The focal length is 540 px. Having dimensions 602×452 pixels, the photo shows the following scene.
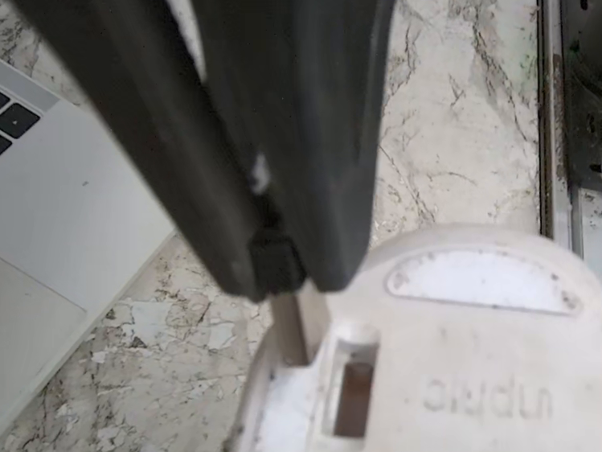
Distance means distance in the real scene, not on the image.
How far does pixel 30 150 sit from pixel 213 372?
150 millimetres

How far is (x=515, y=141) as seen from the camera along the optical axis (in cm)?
36.1

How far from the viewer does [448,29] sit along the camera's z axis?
40.4cm

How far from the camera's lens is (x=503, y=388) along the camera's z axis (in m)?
0.075

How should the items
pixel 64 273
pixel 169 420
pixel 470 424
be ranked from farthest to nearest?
1. pixel 64 273
2. pixel 169 420
3. pixel 470 424

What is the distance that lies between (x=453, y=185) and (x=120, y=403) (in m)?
0.218

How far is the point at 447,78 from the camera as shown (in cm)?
38.2

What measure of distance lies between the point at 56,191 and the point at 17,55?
9.3 cm

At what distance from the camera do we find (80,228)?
32.4 centimetres

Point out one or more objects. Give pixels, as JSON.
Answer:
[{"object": "small black receiver", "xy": [276, 260]}]

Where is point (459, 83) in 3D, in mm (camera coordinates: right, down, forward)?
(113, -94, 381)

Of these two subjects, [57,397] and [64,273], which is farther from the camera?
[64,273]

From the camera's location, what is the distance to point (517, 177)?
346 millimetres

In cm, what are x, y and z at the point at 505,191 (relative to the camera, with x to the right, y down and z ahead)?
(13.5, -2.3, 34.2)

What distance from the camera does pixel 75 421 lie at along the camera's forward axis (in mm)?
284

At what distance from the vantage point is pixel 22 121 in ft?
1.159

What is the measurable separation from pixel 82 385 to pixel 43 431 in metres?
0.024

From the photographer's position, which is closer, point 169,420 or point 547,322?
point 547,322
